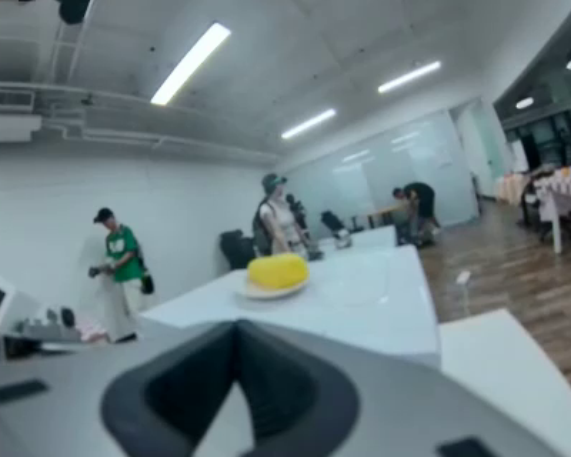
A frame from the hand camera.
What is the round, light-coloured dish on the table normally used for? A plate is normally used for holding or serving food.
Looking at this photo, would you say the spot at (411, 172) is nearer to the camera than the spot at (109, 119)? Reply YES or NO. NO
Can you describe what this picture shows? A gripper is in front of a white table in a bright office-like room, with a yellow object on a light-coloured plate and several people in the background.
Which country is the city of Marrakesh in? Marrakesh is in Morocco.
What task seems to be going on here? The gripper may be about to pick up the yellow object or put something on the plate, though it isn't holding anything clearly visible.
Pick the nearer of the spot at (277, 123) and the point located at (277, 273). Pretty sure it's the point located at (277, 273).
